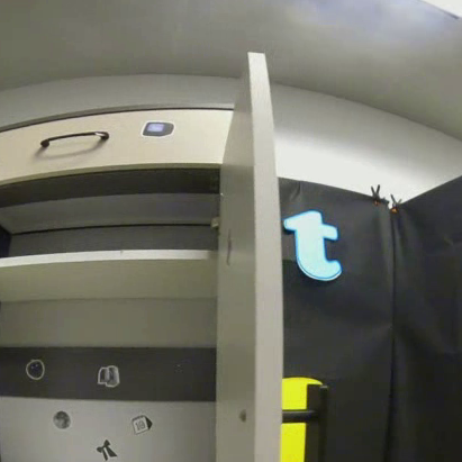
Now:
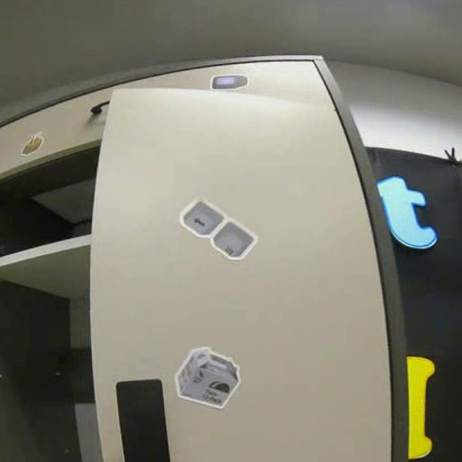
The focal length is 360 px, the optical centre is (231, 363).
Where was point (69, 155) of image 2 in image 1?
[17, 182]
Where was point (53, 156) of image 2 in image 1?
[4, 182]
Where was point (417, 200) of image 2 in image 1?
[330, 234]
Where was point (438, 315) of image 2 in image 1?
[334, 341]
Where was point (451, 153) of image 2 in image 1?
[376, 190]
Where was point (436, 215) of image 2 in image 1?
[346, 249]
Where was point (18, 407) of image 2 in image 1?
out of view
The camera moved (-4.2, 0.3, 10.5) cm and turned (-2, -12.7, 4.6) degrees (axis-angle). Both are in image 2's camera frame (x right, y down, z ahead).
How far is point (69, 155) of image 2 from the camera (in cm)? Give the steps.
Match in image 1: (17, 182)
Lens distortion: too large to triangulate
Depth ≈ 35.9 cm
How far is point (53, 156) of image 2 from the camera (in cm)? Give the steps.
Match in image 1: (4, 182)
Lens distortion: too large to triangulate
Depth ≈ 35.5 cm
